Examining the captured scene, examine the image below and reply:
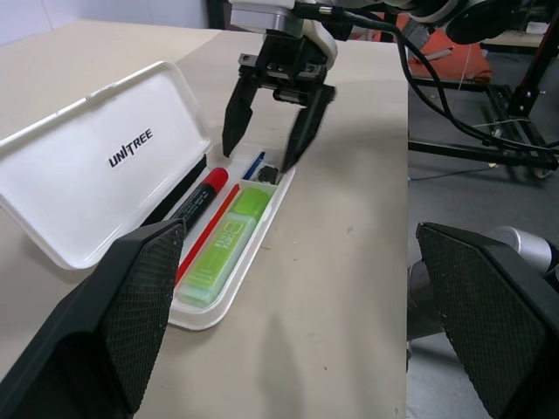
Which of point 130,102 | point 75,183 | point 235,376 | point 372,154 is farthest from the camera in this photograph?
point 372,154

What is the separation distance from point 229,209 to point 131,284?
0.215 meters

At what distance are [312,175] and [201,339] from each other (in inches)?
7.52

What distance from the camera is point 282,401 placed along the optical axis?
0.183 m

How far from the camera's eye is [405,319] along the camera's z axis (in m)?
0.221

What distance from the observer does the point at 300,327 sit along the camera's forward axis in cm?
21.6

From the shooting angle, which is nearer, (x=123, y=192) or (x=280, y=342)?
(x=280, y=342)

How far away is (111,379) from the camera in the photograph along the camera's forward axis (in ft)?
0.206

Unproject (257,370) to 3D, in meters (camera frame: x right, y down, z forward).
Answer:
(-0.012, 0.092, 0.195)

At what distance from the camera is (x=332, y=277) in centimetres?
24.7

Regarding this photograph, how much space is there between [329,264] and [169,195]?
0.148m

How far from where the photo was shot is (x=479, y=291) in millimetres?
73

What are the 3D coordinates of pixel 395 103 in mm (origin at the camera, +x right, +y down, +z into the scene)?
(159, -147, 469)

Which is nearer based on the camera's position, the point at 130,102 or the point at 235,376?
the point at 235,376

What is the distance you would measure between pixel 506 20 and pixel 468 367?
0.352 m

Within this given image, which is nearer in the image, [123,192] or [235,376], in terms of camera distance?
[235,376]

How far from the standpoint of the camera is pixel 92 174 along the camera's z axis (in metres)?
0.246

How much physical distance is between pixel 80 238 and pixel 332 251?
17.9 centimetres

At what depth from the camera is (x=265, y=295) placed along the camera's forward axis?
0.234 meters

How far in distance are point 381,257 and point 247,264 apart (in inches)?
3.98

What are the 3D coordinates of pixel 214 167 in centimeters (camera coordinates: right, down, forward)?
(-6.3, -4.2, 33.6)

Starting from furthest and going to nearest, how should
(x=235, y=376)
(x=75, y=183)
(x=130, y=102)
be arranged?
(x=130, y=102)
(x=75, y=183)
(x=235, y=376)

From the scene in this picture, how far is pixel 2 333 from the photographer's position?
0.210 metres
